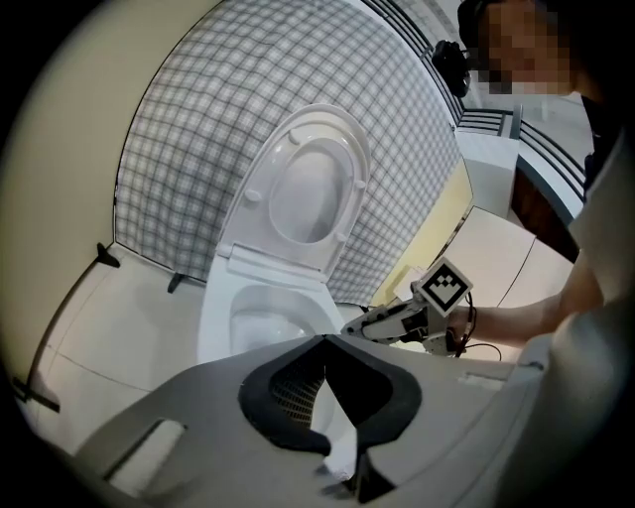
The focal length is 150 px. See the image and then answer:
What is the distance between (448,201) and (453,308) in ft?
4.946

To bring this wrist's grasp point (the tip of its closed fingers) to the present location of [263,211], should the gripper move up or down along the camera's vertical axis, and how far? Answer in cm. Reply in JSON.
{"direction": "up", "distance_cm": 16.6}

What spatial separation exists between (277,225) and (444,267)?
0.430 meters

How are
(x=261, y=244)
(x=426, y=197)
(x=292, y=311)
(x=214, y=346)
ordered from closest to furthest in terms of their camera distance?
(x=214, y=346) → (x=261, y=244) → (x=292, y=311) → (x=426, y=197)

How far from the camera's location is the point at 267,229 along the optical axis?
0.392 m

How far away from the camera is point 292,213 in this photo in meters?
0.461

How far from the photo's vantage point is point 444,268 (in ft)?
0.588

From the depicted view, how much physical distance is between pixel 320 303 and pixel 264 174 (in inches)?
15.39

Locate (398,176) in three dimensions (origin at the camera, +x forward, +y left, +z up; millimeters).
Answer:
(783, -473, 478)

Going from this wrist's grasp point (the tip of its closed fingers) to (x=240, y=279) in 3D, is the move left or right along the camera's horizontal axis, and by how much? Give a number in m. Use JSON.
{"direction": "left", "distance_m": 0.205}

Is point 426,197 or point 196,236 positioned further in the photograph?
point 426,197

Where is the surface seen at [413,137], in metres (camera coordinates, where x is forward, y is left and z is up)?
(0.678, -0.563, 0.712)

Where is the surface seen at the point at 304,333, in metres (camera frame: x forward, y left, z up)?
(0.465, 0.053, -0.263)

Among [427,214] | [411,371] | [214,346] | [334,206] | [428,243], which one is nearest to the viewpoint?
[411,371]

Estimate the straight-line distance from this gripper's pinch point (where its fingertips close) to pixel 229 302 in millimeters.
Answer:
258

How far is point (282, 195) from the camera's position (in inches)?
16.74

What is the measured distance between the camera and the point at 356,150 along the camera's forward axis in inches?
15.96

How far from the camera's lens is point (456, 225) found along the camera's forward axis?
1.365 metres

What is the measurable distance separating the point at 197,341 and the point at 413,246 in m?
1.461

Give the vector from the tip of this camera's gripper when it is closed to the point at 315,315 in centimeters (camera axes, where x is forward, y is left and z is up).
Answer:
(32.4, 2.3, -12.8)

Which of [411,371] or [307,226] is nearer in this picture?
[411,371]

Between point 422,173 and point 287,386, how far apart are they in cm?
123.9

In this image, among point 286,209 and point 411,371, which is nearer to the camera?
point 411,371

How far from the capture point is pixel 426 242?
1251 millimetres

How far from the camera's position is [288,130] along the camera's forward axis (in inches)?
12.04

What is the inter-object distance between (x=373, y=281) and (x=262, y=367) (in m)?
1.292

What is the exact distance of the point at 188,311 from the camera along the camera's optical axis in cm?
54.6
